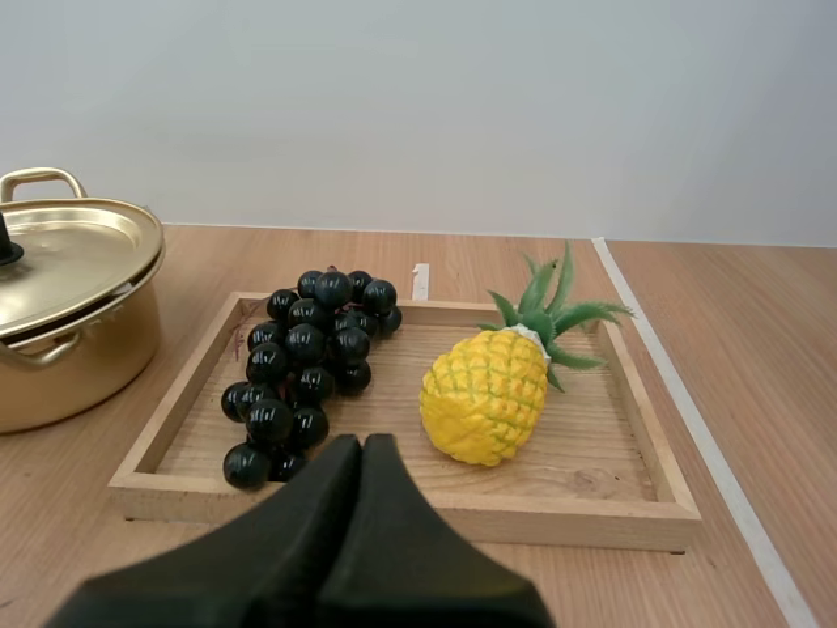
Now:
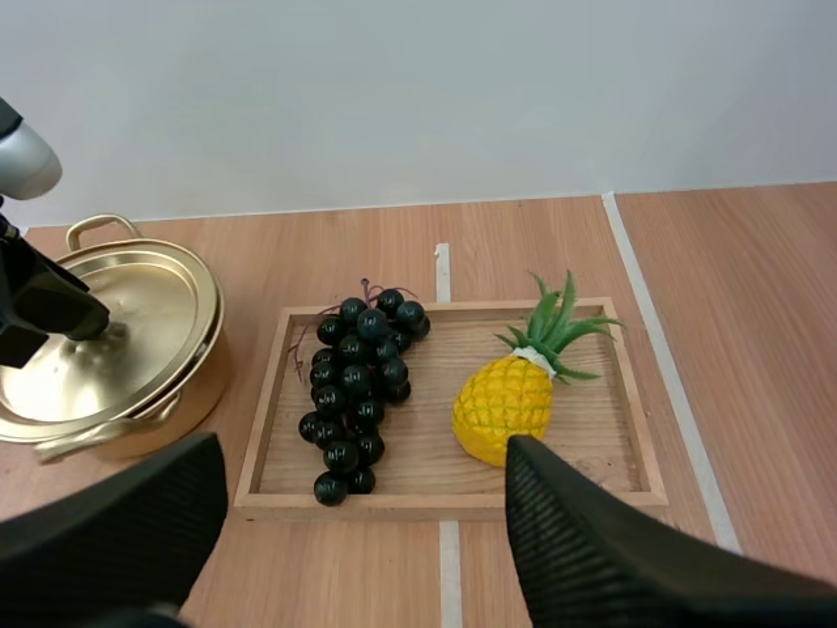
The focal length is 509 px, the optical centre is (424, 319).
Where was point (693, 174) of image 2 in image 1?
[684, 225]
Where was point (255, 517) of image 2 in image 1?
[137, 514]
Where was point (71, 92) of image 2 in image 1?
[53, 61]
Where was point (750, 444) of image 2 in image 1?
[787, 472]
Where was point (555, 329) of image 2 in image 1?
[550, 307]
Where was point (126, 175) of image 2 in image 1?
[92, 165]
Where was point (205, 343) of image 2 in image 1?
[130, 283]
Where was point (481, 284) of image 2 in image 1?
[463, 300]
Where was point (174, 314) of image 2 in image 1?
[99, 258]
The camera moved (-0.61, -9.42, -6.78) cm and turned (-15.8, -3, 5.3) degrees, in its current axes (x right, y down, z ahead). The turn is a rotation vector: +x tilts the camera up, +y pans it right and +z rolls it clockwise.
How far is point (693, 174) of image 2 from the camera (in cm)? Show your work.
Same point in image 1: (684, 225)
Lens distortion: small
Corrected for the turn = (684, 225) rotated by (15.8, 3, -5.3) degrees = (730, 33)
Shift in y = 33 − 174 = -141 px
Pixels from centre = 33 − 319 = -286 px
Depth = (focal length × move down − pixels from centre × move ahead) ÷ shift = (509 × (-9.42) − (-286) × (-6.78)) ÷ (-141) = (-4794.78 − 1939.08) ÷ (-141) = -6733.86 ÷ (-141) = 47.8 cm
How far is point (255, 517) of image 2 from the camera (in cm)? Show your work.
Same point in image 1: (137, 514)
Lens distortion: small
Corrected for the turn = (137, 514) rotated by (15.8, 3, -5.3) degrees = (200, 384)
Shift in y = 384 − 517 = -133 px
Pixels from centre = 384 − 319 = 65 px
Depth = (focal length × move down − pixels from centre × move ahead) ÷ shift = (509 × (-9.42) − 65 × (-6.78)) ÷ (-133) = (-4794.78 − (-440.7)) ÷ (-133) = -4354.08 ÷ (-133) = 32.7 cm
